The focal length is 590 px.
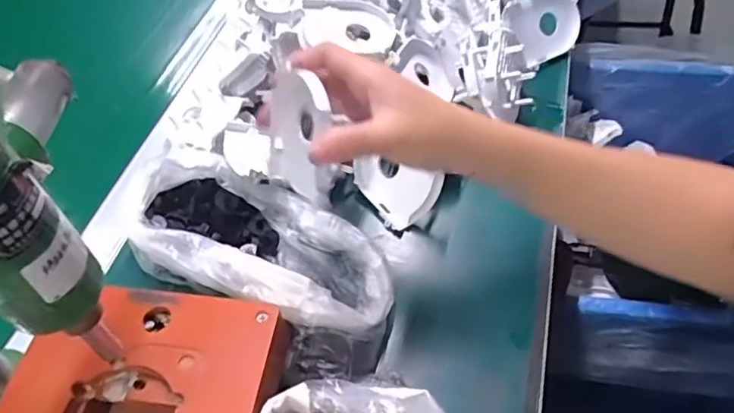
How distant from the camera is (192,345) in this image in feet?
1.18

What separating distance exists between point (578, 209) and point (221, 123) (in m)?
0.31

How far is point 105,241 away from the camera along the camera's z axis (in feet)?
1.50

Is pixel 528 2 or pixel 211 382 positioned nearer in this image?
pixel 211 382

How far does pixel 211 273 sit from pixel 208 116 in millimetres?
178

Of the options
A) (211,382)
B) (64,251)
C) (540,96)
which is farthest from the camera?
(540,96)

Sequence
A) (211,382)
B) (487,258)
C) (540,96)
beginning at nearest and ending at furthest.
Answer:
(211,382) < (487,258) < (540,96)

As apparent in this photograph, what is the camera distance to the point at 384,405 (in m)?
0.34

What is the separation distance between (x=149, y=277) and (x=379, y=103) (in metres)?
0.24

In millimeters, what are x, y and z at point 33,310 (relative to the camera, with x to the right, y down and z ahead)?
(-139, 43, 245)

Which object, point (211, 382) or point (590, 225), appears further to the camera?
point (590, 225)

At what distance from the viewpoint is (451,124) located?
1.158 feet

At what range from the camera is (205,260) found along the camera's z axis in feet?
1.39

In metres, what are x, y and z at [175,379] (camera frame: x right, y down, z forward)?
(-0.113, 0.103, 0.347)

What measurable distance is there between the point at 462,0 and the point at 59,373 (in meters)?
0.49

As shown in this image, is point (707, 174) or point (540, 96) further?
point (540, 96)

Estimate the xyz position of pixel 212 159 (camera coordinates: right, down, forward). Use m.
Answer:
(-0.130, -0.039, 0.492)

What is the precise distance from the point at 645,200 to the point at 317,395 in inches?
9.36

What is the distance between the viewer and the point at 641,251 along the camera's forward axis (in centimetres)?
38.5

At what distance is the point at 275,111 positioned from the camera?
37.6 cm

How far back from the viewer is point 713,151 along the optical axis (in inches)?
33.28

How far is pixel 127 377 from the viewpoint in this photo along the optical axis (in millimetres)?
357
